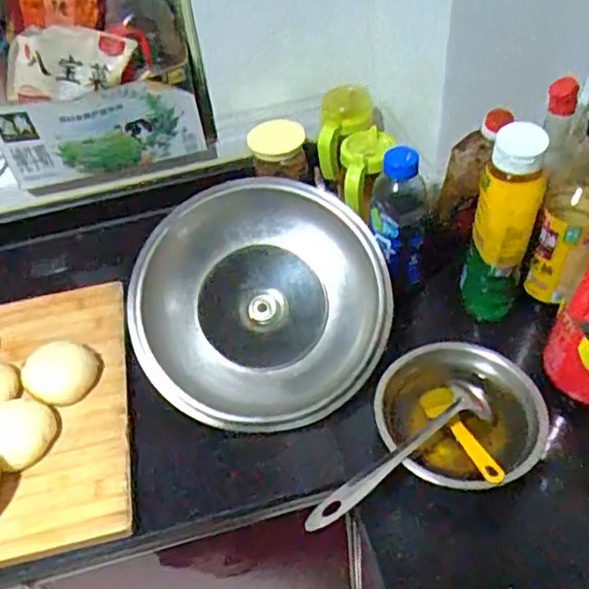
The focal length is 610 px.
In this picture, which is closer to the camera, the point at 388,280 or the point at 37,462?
the point at 37,462

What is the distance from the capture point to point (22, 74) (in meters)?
0.724

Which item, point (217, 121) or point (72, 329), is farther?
point (217, 121)

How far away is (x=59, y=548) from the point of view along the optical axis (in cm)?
59.6

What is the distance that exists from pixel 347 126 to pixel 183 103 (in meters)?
0.221

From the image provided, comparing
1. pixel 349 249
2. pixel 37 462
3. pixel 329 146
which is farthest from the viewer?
pixel 329 146

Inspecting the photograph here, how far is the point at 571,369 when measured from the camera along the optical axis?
619 mm

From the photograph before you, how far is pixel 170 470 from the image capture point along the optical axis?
25.06 inches

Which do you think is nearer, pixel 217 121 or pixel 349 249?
pixel 349 249

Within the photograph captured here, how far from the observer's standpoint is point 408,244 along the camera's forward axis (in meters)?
0.726

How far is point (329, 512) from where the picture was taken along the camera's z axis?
0.555m

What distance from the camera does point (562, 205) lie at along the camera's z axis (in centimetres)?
68.3

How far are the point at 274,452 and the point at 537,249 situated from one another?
14.45 inches

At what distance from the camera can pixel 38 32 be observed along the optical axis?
0.718 metres

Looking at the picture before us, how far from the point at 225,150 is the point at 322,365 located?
384 mm

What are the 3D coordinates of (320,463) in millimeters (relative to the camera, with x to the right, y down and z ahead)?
(28, 178, 642)

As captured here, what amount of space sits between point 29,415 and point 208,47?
1.659ft

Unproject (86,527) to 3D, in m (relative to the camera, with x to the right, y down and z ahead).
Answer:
(-0.206, 0.230, 0.603)

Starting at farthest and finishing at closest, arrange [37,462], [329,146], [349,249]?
[329,146]
[349,249]
[37,462]

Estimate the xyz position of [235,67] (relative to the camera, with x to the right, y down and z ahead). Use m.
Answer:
(-0.081, -0.312, 0.838)

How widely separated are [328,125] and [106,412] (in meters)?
0.467

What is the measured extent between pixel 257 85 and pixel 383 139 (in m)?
0.209

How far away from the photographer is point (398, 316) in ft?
2.533
